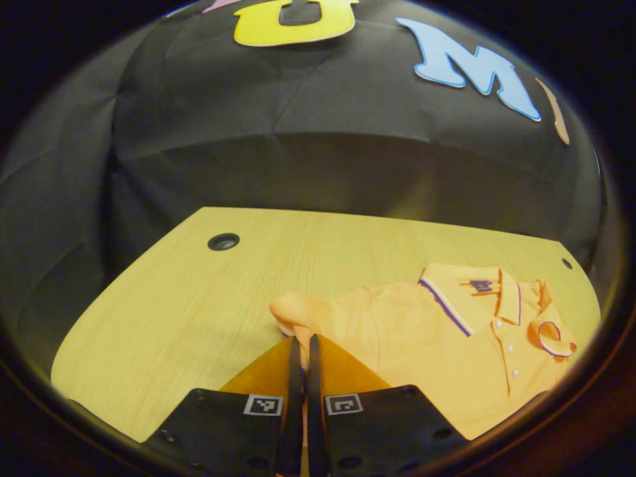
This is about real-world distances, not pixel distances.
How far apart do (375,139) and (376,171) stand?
7.5cm

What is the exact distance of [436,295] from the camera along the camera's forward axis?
21.8 centimetres

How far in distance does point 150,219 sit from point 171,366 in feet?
2.024

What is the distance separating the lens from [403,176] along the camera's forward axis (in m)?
0.389

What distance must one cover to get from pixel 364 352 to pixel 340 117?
0.420 m

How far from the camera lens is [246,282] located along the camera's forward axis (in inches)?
10.19

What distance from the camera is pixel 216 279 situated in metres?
0.259

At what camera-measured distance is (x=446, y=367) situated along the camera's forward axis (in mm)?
140

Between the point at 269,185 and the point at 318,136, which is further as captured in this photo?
the point at 269,185

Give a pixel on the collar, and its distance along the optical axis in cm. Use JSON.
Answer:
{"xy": [462, 298], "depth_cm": 20.9}

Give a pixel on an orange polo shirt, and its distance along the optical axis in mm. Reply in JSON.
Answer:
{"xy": [442, 344], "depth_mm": 165}

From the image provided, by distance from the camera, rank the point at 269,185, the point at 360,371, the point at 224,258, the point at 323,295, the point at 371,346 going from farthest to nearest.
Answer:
1. the point at 269,185
2. the point at 224,258
3. the point at 323,295
4. the point at 371,346
5. the point at 360,371

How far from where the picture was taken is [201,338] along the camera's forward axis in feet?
0.576

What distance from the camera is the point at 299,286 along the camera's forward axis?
0.846 feet

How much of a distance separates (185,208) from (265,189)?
0.262 meters

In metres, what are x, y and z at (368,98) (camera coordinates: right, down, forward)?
(0.102, -0.304, 0.313)

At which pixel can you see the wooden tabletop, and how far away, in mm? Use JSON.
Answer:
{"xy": [197, 298], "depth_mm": 226}

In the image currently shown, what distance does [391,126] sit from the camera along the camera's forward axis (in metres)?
0.337

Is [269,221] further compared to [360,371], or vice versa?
[269,221]

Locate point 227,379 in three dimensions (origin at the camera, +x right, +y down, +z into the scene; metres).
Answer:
(-0.080, 0.146, 0.139)
